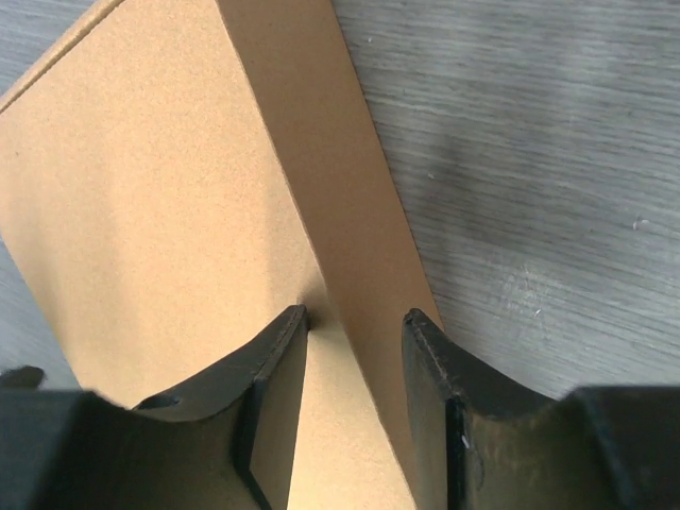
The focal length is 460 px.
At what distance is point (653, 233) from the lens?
0.14 meters

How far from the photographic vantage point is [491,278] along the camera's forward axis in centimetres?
17.7

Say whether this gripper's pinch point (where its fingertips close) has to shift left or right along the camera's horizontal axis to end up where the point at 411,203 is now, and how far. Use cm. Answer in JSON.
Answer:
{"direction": "right", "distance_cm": 2.4}

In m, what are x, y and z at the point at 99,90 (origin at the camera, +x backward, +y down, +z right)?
(-0.167, -0.058, -0.085)

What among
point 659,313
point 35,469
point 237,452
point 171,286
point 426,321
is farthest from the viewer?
point 171,286

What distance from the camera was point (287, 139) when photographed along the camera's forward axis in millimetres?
135

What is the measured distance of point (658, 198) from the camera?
139 mm

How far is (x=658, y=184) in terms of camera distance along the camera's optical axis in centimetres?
13.8

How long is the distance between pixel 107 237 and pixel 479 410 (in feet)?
0.58

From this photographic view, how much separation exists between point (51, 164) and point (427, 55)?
0.540 feet

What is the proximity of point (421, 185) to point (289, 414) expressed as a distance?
4.07 inches

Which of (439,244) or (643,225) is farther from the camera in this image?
(439,244)

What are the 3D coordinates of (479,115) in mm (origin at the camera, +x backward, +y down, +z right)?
(-158, -49, 49)

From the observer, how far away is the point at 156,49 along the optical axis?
0.14 m

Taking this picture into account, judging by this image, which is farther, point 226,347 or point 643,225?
point 226,347

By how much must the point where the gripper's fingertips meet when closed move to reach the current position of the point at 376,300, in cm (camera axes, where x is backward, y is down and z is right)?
(-0.5, -0.5, 0.8)

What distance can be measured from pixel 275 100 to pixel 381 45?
0.06m

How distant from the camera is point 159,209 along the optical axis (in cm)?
16.9

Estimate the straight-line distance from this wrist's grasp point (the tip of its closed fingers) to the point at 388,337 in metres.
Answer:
0.02

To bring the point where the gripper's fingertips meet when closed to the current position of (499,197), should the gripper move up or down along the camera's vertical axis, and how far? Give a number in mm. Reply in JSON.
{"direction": "up", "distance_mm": 41}

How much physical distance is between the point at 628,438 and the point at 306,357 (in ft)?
0.41

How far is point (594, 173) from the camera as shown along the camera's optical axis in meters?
0.15

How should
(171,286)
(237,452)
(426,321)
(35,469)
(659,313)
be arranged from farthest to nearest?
(171,286), (659,313), (426,321), (237,452), (35,469)

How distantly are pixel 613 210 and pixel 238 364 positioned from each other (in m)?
0.13

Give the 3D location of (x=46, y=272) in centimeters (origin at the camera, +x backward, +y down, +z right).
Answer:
(-24.0, 0.9, -14.9)

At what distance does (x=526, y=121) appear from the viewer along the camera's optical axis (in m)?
0.15

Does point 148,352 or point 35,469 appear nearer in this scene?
point 35,469
